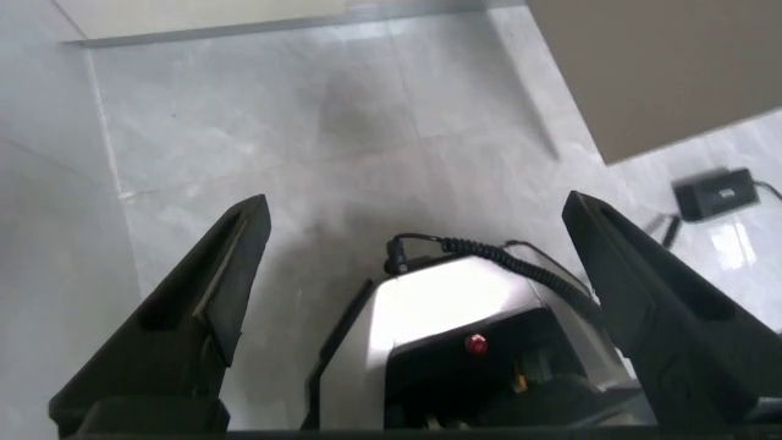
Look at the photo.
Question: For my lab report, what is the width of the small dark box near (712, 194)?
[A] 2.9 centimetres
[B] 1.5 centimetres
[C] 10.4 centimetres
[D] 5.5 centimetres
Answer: [C] 10.4 centimetres

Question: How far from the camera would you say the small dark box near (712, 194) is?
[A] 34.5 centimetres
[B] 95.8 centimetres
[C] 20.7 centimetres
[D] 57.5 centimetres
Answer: [B] 95.8 centimetres

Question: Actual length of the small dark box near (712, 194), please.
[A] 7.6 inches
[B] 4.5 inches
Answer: [A] 7.6 inches

